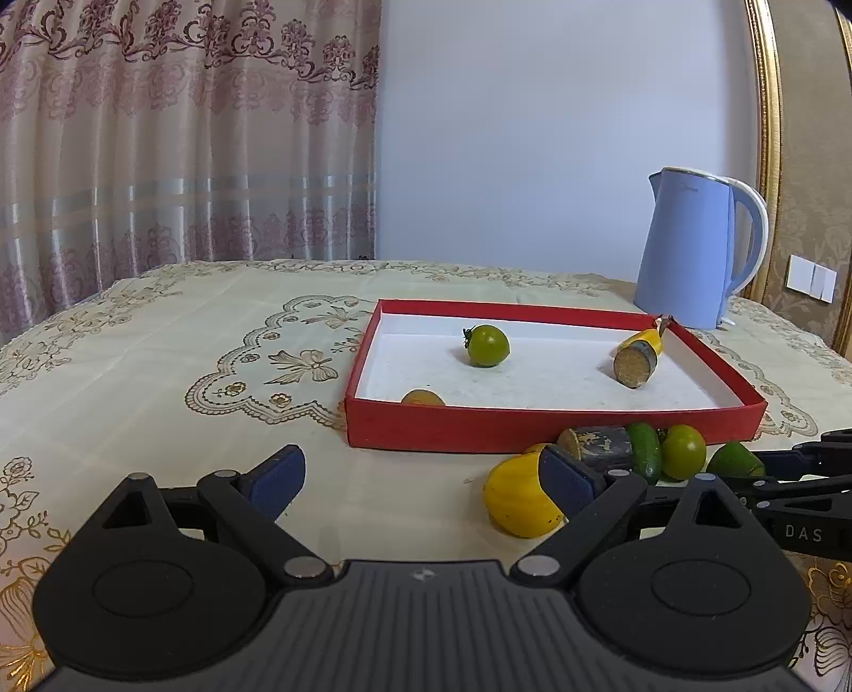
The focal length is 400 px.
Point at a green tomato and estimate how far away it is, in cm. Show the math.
Location: (486, 344)
Edges: (481, 325), (493, 365)
Size in pixels = √((493 - 481)² + (365 - 325)²) = 42 px
True size ≈ 3.4 cm
Depth = focal length · true size / size in pixels = 400 · 3.4 / 42 = 32.4 cm
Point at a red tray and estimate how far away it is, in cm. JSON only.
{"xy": [377, 423], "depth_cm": 22.2}
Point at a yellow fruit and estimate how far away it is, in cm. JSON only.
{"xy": [519, 505], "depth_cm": 16.5}
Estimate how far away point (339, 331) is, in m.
0.395
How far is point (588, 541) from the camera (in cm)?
6.5
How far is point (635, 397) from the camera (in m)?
0.298
